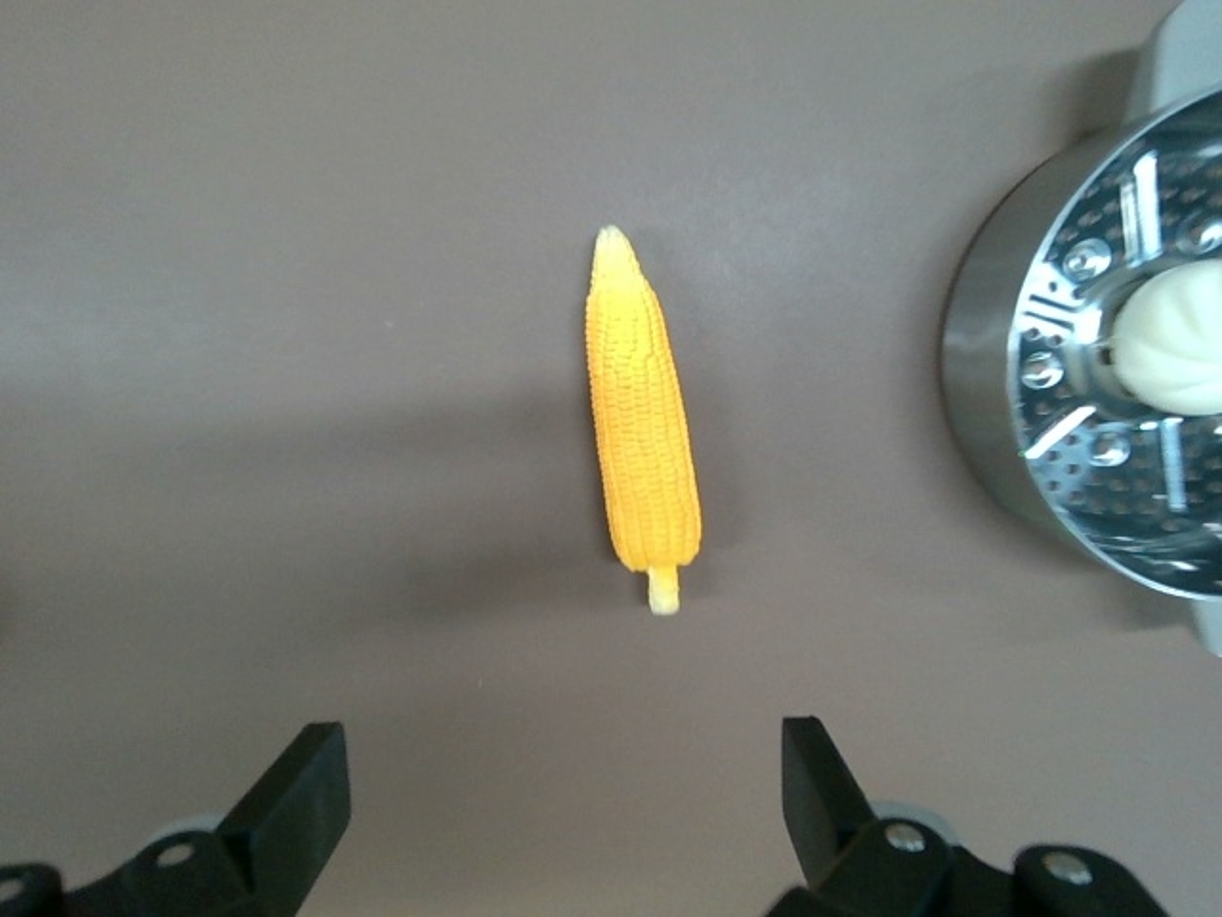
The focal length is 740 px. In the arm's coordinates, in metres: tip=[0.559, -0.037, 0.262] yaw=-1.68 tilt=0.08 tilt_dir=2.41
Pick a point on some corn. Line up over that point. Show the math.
Corn: pixel (652, 495)
Spot straight below the gripper: (610, 499)
Gap right in the image ~ 0.022 m
Gap up in the image ~ 0.003 m
Image right, in the arm's axes = (cos(yaw), sin(yaw)) = (cos(-1.68), sin(-1.68)) = (-0.109, -0.994)
Image up, in the arm's axes = (-sin(yaw), cos(yaw)) = (0.994, -0.109)
Move = gap right * image right + gap up * image up = 0.022 * (-0.109, -0.994) + 0.003 * (0.994, -0.109) = (0.001, -0.022) m
Goal = tip + move = (0.559, -0.037) + (0.001, -0.022) = (0.560, -0.059) m
Distance to move = sqrt(0.001**2 + (-0.022)**2) = 0.022 m
Lined up before moving (within 0.02 m)? 0.022 >= 0.02, so no
